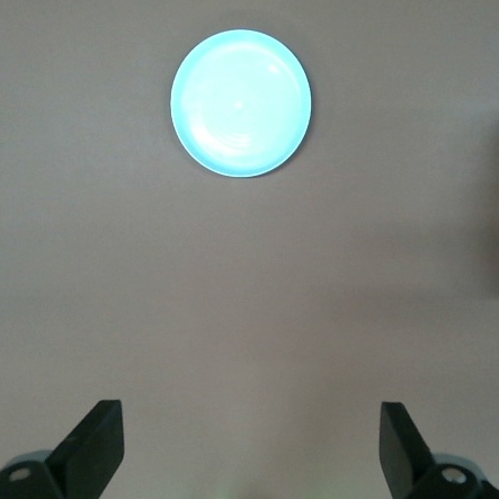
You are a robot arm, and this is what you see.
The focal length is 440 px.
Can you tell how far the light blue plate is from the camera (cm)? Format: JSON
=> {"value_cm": 58}
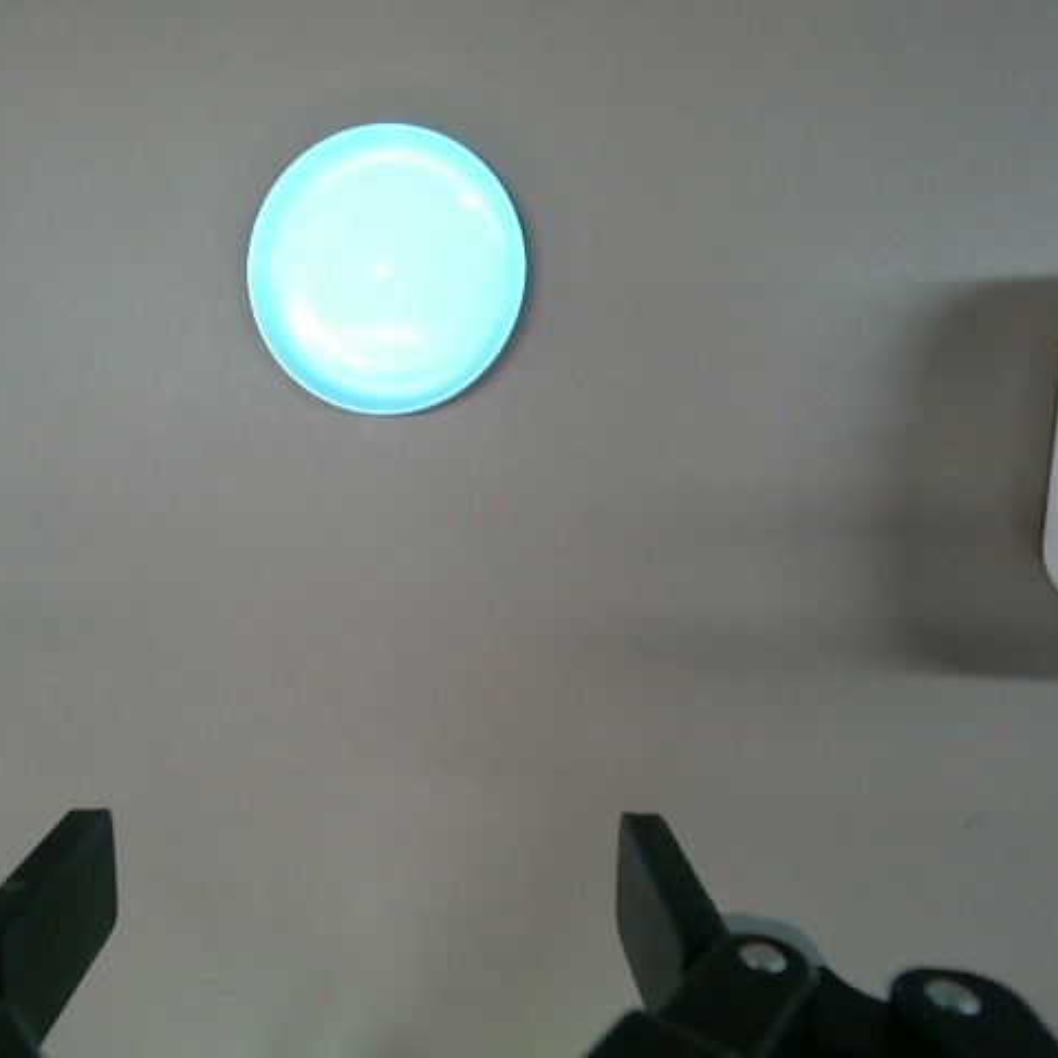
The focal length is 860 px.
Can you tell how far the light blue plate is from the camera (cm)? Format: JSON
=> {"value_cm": 57}
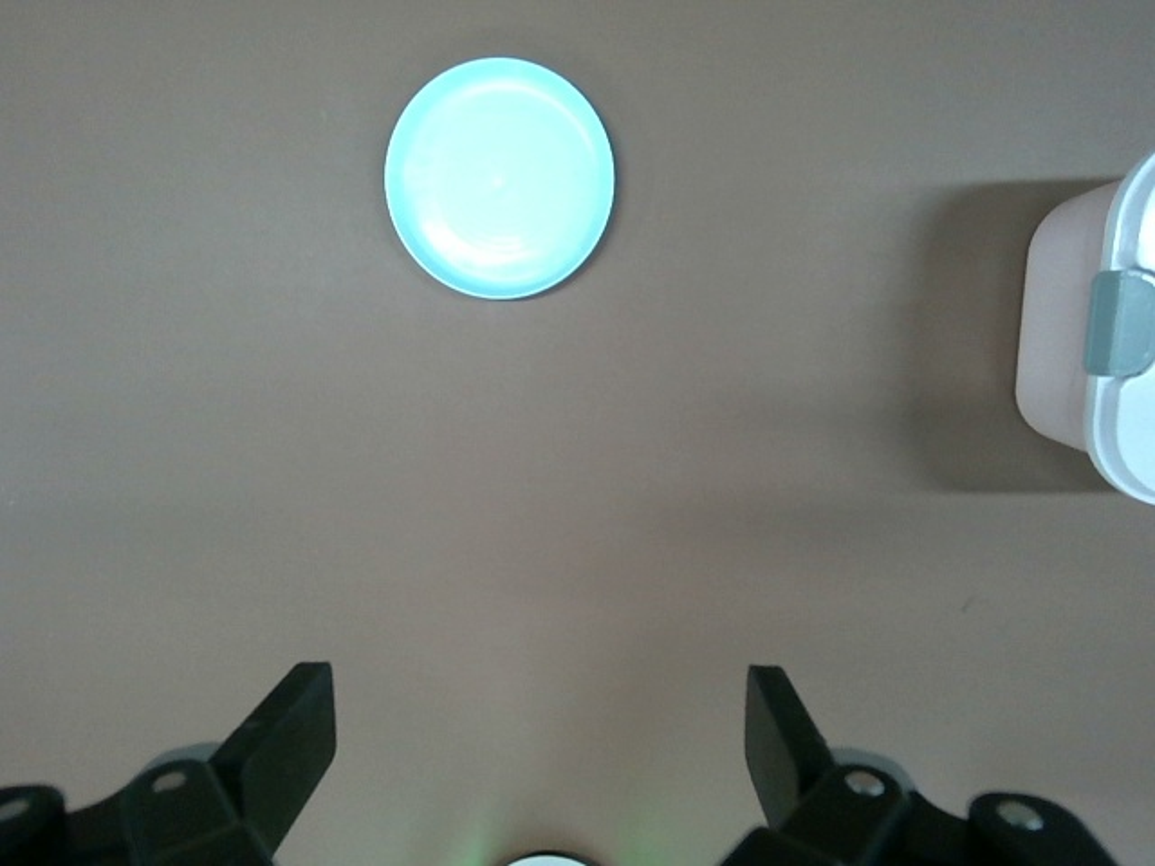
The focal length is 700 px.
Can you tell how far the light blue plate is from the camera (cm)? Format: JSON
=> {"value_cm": 57}
